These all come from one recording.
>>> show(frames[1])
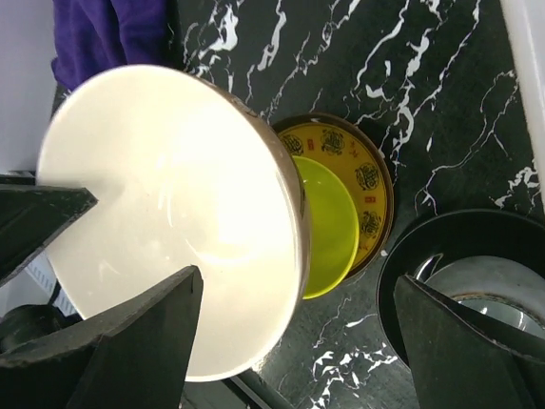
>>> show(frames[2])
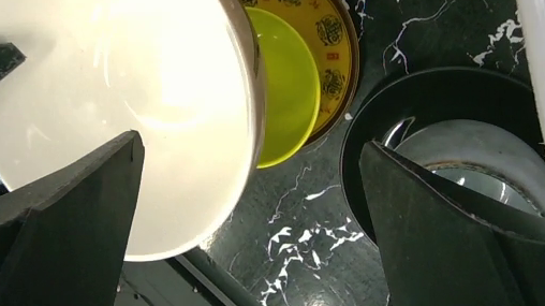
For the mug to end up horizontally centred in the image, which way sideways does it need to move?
left
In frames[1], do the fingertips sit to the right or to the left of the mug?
left
